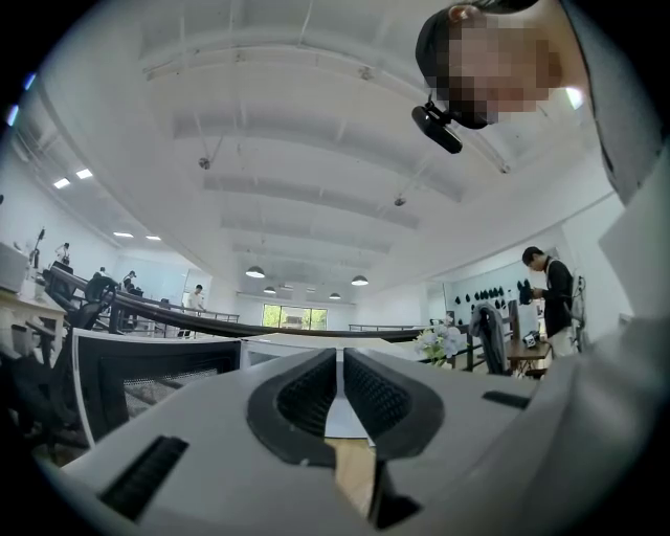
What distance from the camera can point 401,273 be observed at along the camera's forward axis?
4793 mm

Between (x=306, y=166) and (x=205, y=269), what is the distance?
14.694 feet

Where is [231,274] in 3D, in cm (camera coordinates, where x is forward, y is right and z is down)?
(570.3, -428.0, 27.3)

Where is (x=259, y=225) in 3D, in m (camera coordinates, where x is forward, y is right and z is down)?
(4.437, -2.388, -1.300)

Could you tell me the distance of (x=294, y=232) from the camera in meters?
4.689

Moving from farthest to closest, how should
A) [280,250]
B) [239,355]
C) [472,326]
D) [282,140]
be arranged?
1. [280,250]
2. [282,140]
3. [472,326]
4. [239,355]

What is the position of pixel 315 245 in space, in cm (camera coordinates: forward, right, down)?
(522.2, -73.1, -76.1)

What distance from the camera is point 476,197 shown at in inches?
98.96

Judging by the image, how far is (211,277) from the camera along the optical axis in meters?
4.645

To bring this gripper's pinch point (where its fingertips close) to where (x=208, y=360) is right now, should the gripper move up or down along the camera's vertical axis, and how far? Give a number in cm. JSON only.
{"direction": "down", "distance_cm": 14.8}

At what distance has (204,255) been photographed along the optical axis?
4.151m

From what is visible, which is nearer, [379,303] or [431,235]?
[431,235]

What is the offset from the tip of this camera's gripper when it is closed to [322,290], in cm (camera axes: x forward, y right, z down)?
(683.8, -65.2, 94.8)

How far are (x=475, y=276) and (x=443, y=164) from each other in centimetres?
362.8

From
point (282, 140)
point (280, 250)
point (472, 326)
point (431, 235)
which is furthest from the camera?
point (280, 250)

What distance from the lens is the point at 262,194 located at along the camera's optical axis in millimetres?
3152

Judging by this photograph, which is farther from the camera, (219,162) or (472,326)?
(219,162)

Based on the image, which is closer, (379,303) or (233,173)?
(233,173)

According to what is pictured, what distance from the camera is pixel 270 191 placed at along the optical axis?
10.510 ft

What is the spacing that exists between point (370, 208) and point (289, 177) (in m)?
2.043

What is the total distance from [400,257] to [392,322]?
2.287 metres

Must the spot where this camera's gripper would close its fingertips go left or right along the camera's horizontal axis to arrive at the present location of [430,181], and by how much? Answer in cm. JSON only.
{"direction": "right", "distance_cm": 184.7}

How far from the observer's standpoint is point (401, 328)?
4.524 meters

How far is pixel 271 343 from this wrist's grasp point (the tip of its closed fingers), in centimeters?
34.4

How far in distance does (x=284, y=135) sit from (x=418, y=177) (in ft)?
8.101

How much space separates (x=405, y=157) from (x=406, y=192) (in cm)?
88.3

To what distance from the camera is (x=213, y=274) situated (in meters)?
4.614
